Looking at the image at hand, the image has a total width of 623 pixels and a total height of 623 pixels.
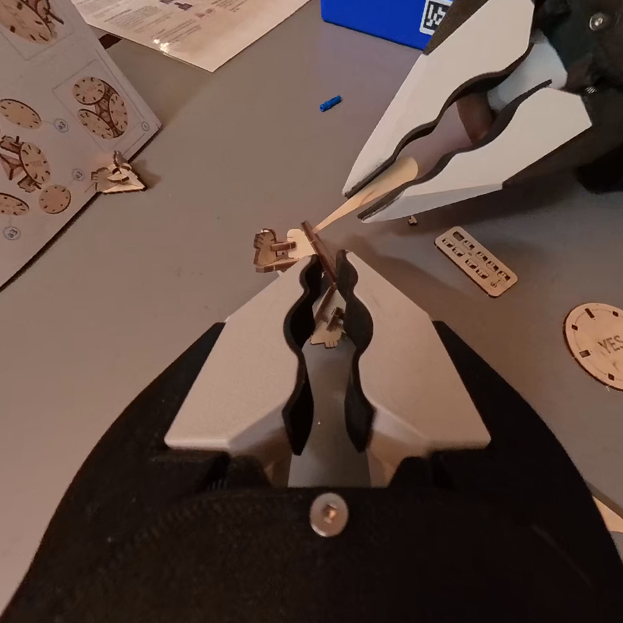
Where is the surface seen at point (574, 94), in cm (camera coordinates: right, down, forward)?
(11.2, -9.2, 12.5)

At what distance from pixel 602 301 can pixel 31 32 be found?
0.371 metres

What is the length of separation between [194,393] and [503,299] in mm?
189

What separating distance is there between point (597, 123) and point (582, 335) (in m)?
0.116

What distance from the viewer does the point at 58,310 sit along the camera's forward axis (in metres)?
0.198

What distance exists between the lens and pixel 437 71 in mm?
125

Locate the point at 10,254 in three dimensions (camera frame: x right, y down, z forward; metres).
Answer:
(-0.172, -0.034, 0.201)

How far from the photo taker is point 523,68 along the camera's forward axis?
13.6cm

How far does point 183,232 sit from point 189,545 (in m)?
0.203

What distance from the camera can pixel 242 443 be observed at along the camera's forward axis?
0.067 meters

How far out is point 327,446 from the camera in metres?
0.164

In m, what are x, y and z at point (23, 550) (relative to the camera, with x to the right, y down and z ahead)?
(-0.117, 0.097, 0.150)

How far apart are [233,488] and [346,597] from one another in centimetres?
2.5

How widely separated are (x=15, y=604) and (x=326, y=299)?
0.400 feet

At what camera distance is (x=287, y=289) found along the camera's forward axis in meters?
0.110

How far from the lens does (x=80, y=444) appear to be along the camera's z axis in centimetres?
16.7

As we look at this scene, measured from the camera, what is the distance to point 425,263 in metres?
0.207

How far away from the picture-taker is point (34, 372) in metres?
0.182
